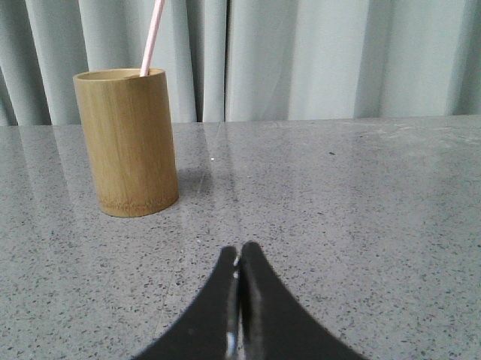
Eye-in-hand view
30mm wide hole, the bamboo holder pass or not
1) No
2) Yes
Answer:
1) No
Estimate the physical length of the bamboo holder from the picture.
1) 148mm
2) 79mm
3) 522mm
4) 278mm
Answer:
1) 148mm
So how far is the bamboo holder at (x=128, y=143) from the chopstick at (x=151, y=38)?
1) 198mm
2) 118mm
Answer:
2) 118mm
